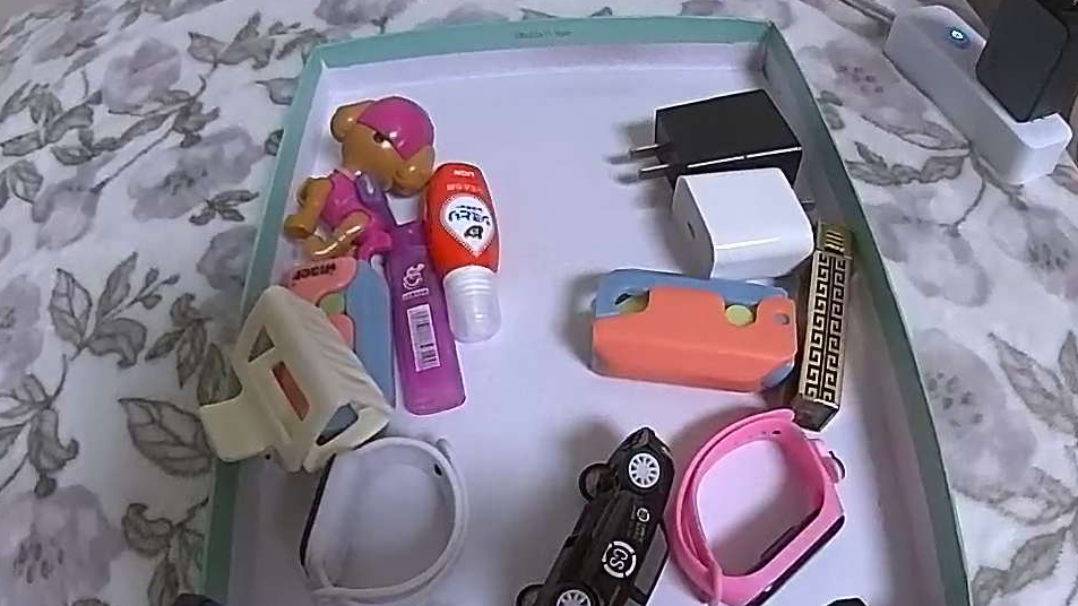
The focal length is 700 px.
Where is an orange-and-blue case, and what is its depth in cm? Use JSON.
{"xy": [689, 340], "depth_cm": 22.2}
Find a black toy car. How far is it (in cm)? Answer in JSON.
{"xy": [604, 551], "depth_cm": 18.4}
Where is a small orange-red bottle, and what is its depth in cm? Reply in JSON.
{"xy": [468, 233], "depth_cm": 24.9}
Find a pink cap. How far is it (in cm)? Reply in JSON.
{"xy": [404, 122], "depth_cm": 26.0}
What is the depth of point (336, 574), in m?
0.20
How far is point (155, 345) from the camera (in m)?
0.27
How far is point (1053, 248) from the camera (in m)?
0.26
